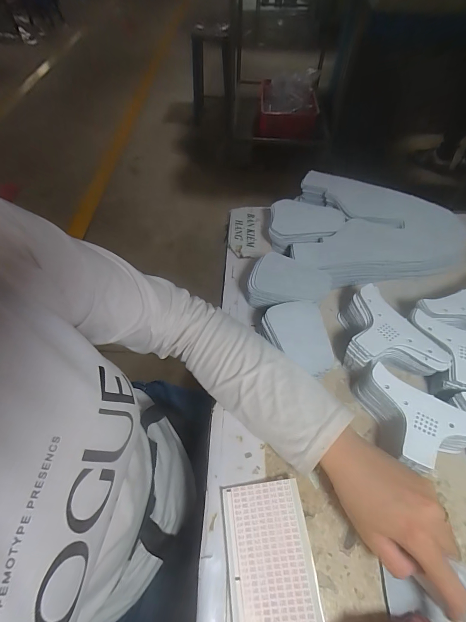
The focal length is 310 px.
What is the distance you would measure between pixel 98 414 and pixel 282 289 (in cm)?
25.4

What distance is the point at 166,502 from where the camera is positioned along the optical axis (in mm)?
365

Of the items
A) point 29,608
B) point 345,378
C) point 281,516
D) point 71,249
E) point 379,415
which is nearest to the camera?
point 29,608

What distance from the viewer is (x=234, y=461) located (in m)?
0.329

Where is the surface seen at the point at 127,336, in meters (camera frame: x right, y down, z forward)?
(-0.108, 0.026, 0.318)

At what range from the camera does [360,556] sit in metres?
0.288

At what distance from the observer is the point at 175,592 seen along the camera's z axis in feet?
1.297

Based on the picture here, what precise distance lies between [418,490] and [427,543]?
0.034 metres

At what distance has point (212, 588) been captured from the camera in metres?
0.272

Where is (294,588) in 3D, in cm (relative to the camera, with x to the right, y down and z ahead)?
(5.3, 23.8, 26.5)

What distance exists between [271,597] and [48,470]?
0.222 meters

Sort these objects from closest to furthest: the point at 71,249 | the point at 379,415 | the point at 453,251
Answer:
1. the point at 71,249
2. the point at 379,415
3. the point at 453,251

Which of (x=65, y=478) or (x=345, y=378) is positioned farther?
(x=345, y=378)

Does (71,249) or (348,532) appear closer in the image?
(71,249)

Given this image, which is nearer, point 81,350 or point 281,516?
point 81,350

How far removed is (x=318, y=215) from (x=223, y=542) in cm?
43.6

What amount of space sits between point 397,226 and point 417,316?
0.168 meters

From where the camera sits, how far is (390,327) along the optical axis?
360mm

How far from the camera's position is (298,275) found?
40.4 centimetres

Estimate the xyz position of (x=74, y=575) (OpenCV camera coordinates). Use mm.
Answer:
(-100, 167, 195)

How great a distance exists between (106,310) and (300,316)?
217 mm

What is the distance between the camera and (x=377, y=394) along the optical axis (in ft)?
1.073

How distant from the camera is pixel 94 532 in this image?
0.212 m
